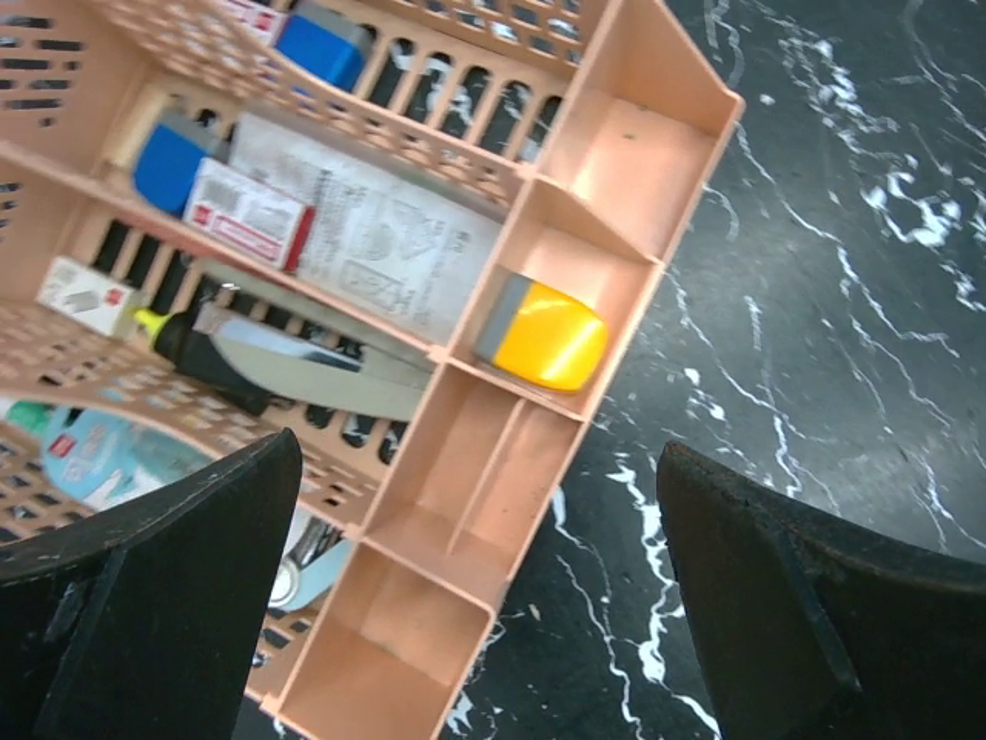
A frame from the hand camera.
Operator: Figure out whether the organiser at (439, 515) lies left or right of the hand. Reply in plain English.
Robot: My answer: left.
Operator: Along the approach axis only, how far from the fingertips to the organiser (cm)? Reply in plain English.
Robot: 6.4 cm along the approach axis.
